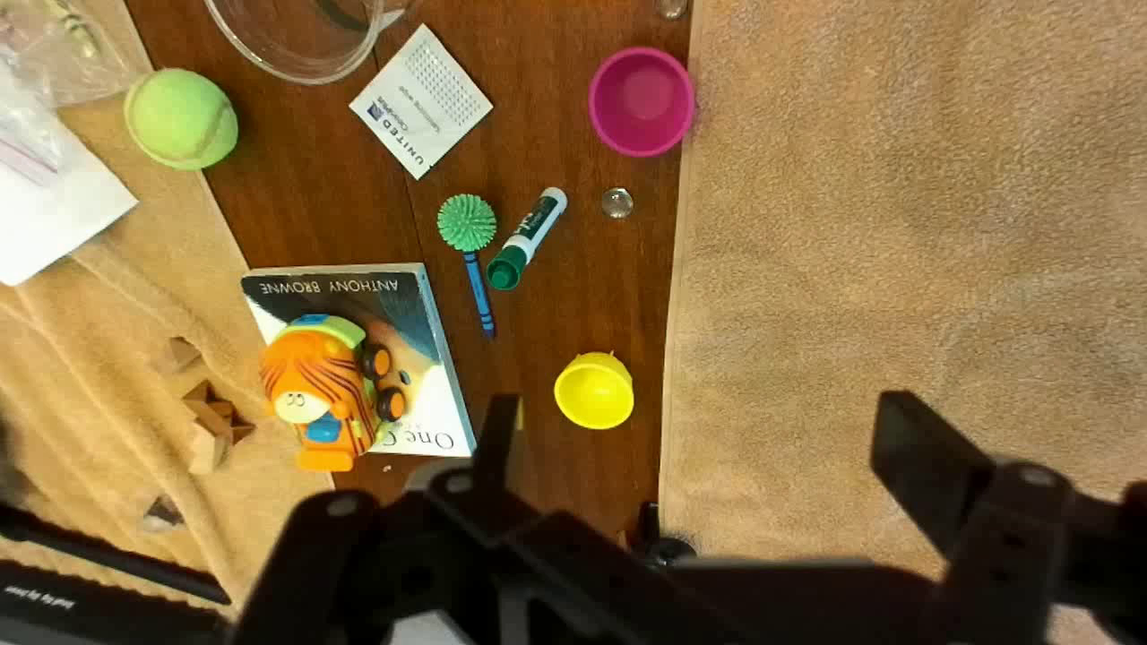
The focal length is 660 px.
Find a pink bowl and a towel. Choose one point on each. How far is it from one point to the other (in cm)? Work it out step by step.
Pink bowl: at (642, 86), depth ≈ 39.5 cm
Towel: at (909, 256), depth ≈ 41.6 cm
Offset across the image ≈ 19.8 cm
Depth offset = 41.6 - 39.5 = 2.1 cm
Straight-line distance = sqrt(offset across the image^2 + depth offset^2) = sqrt(19.8^2 + 2.1^2) = 19.9 cm
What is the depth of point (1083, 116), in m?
0.355
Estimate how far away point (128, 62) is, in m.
0.453
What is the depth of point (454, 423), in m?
0.570
